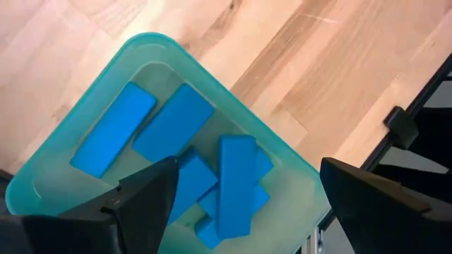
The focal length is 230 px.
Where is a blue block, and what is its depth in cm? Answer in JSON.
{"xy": [102, 144], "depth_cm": 16.7}
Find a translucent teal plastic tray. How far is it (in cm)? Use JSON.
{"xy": [51, 187], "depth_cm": 14.8}
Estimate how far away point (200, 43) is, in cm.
19.0
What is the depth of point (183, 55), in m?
0.13
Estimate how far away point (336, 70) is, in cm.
23.3
